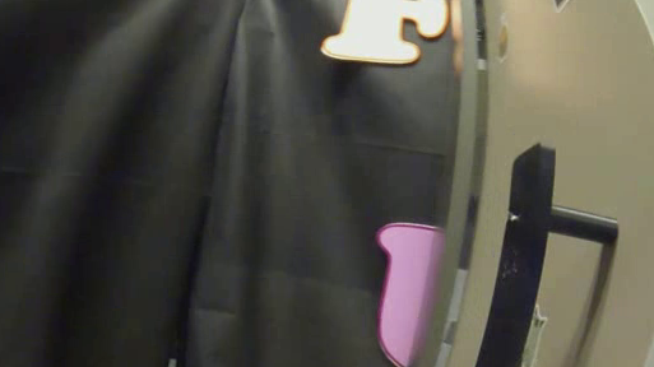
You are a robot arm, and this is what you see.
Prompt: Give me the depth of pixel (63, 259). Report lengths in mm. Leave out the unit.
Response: 399

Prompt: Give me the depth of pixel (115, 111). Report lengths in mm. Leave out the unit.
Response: 491

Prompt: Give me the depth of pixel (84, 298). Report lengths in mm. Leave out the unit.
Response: 432

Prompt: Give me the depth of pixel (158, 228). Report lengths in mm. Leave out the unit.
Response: 580

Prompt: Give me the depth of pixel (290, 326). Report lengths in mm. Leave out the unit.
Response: 677

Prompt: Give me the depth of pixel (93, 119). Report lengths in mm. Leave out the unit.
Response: 453

